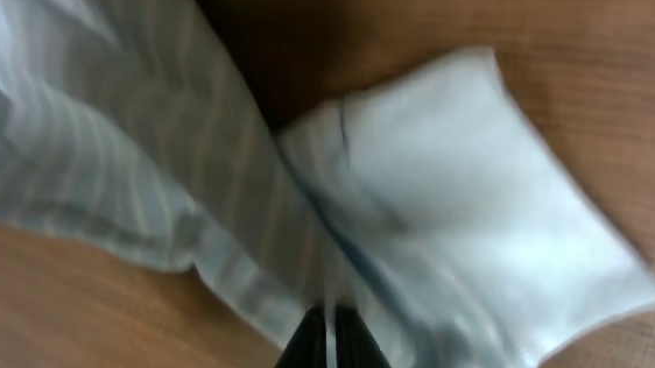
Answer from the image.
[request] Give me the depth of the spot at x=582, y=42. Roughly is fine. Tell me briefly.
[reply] The depth is 3 inches.
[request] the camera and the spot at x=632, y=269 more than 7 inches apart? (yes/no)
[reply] no
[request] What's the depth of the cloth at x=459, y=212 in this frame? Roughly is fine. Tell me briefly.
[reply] It's roughly 3 inches from the lens.
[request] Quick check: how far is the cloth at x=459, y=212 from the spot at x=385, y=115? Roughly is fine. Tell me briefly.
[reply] Somewhere around 1 inch.
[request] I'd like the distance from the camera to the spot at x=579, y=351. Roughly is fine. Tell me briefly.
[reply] Looks like 4 inches.
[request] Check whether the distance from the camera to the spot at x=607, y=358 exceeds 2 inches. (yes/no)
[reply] yes
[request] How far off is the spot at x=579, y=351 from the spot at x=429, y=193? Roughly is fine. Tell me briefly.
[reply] 2 inches
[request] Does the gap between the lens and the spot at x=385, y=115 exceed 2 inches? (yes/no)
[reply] yes
